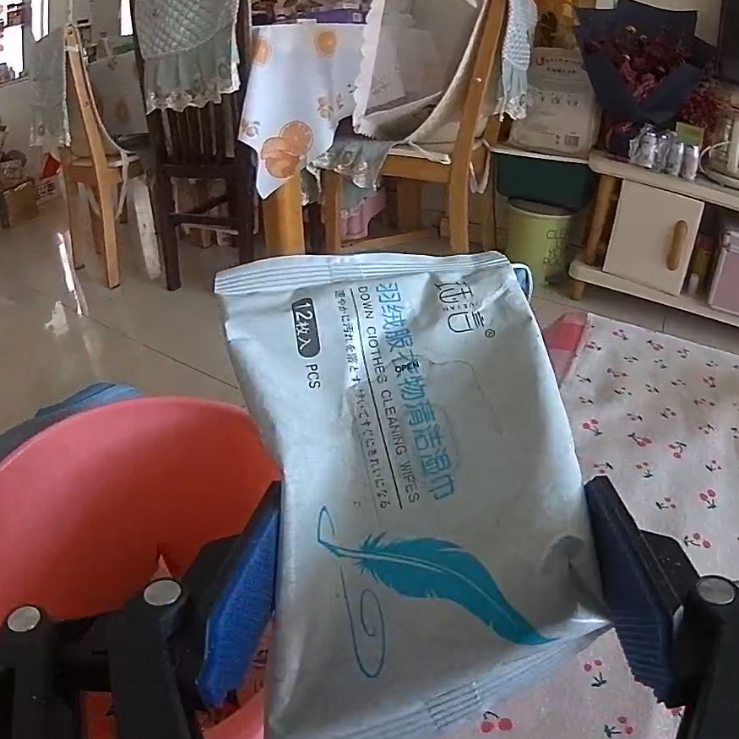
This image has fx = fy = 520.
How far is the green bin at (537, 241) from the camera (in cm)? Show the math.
Actual size ≈ 19.6 cm
Opposite edges: (506, 239), (567, 248)
Size in the image = √((567 - 506)² + (248 - 239)²) = 62 px
Depth = focal length · actual size / size in the image = 520 · 19.6 / 62 = 164.4 cm
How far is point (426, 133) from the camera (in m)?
1.253
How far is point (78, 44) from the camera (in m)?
1.039
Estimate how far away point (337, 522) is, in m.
0.108
